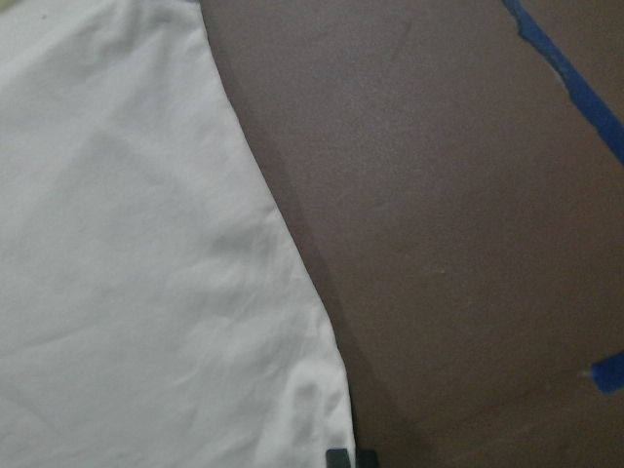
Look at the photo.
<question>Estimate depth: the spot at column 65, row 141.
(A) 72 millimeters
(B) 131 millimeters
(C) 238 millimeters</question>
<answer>C</answer>
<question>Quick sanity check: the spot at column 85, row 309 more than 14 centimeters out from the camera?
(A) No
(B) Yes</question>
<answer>B</answer>
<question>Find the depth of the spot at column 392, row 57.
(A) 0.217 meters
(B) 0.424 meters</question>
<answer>A</answer>
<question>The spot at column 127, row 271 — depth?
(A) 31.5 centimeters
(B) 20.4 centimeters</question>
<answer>B</answer>
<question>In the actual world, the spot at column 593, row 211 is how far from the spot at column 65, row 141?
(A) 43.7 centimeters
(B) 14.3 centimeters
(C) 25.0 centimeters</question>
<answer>C</answer>
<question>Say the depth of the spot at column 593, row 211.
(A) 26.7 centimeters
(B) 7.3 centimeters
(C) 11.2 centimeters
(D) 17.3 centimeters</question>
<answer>D</answer>
